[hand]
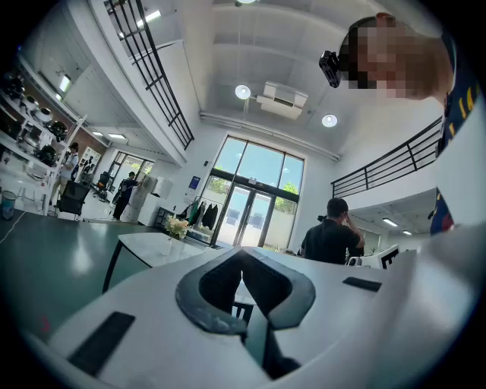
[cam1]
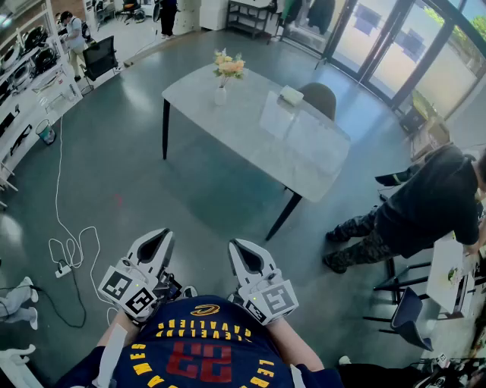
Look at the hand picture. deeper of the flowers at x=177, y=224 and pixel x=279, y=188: pixel x=279, y=188
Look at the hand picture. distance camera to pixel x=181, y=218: 351 cm
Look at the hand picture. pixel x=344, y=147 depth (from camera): 381 cm
